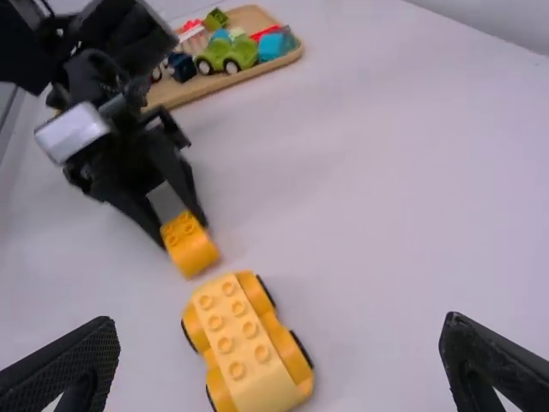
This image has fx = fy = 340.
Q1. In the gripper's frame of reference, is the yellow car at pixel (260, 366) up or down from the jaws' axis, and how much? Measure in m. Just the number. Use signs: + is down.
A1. +0.084

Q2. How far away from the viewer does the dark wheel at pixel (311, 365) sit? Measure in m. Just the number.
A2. 0.207

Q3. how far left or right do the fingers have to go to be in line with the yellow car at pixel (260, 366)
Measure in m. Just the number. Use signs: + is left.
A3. +0.009

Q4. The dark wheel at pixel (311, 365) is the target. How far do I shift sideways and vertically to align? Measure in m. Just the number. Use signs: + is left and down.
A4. -0.021, +0.104

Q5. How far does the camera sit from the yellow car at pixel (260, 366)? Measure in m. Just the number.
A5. 0.183

